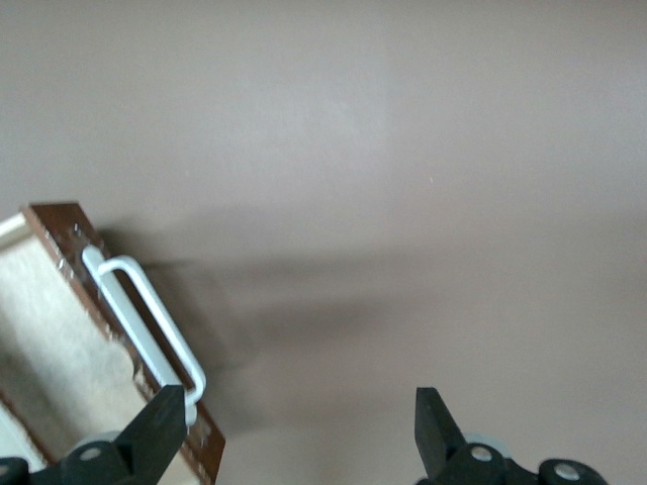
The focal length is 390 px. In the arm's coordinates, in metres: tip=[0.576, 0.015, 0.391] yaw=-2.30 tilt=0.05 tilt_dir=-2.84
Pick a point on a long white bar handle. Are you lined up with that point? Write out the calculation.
Long white bar handle: pixel (102, 268)
Where the gripper would land: (303, 232)
Offset right in the picture ≈ -0.197 m
Offset up in the picture ≈ -0.007 m
Picture right, in the arm's axes = (cos(yaw), sin(yaw)) = (cos(-2.30), sin(-2.30)) = (-0.666, -0.746)
Picture up, in the arm's axes = (-sin(yaw), cos(yaw)) = (0.746, -0.666)
Move = offset right × picture right + offset up × picture up = -0.197 × (-0.666, -0.746) + (-0.007) × (0.746, -0.666) = (0.126, 0.152) m
Goal = tip + move = (0.576, 0.015) + (0.126, 0.152) = (0.702, 0.167) m
Length of the move = √(0.126² + 0.152²) = 0.197 m
Lined up (within 0.02 m)? 0.197 ≥ 0.02, so no
